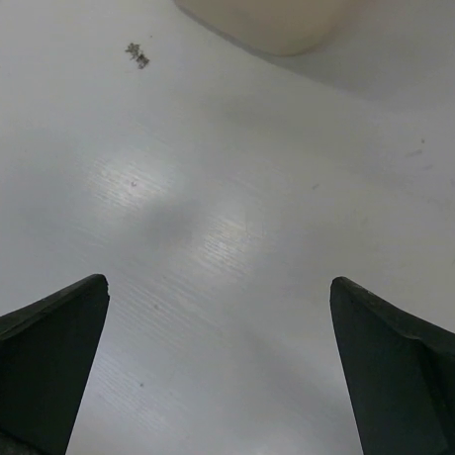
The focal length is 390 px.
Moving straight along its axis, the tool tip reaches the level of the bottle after 22 cm.
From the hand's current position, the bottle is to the right.
